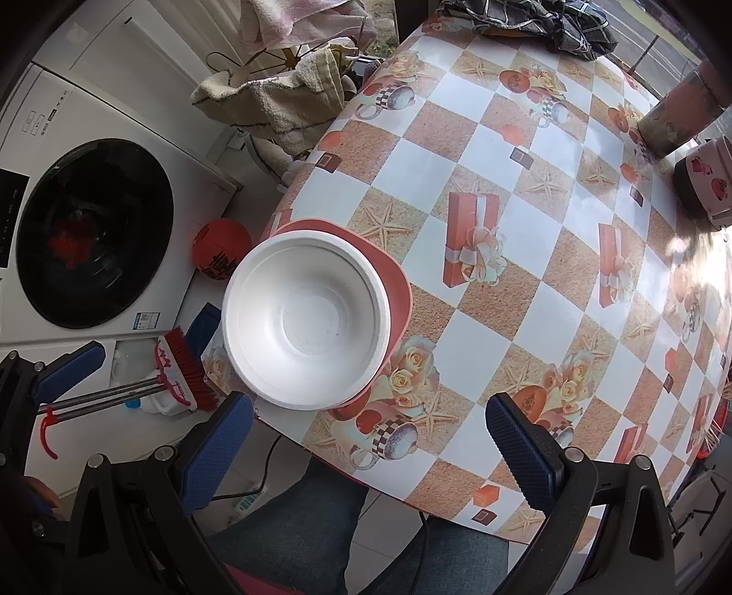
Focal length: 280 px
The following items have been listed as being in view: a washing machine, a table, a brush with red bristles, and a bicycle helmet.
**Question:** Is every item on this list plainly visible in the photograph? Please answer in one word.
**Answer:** No

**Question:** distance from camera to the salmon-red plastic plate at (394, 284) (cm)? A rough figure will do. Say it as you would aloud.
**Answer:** twenty-two centimetres

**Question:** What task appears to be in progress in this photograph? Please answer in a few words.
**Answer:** Possibly handling a bowl and plate

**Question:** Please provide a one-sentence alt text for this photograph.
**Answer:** A wide-angle view shows gripper jaws above a table with a patterned checked cloth, beside a front-loading washing machine.

